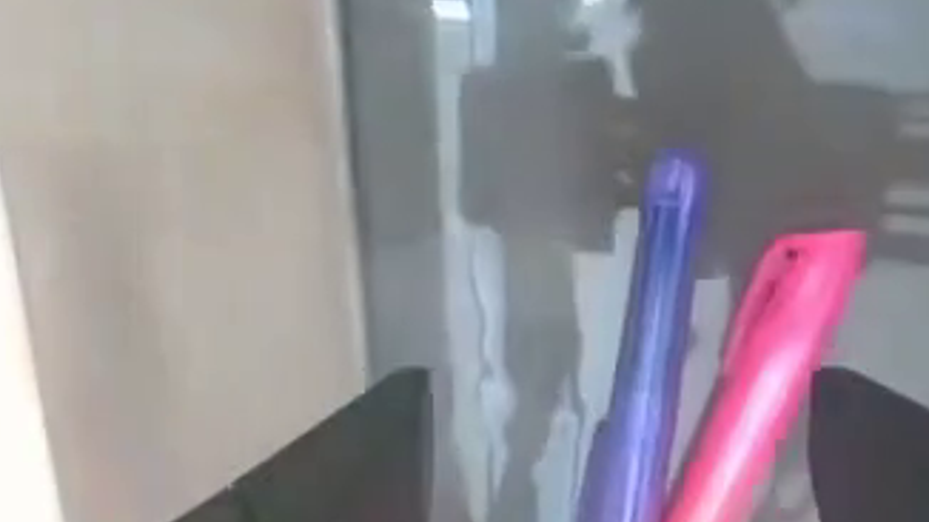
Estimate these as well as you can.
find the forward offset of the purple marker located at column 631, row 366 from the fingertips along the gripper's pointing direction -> 2.3 in.
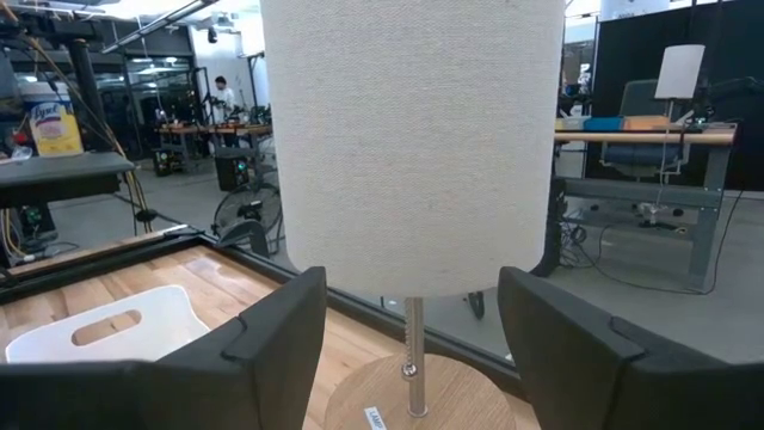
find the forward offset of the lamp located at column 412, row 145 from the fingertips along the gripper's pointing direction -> 3.3 in.
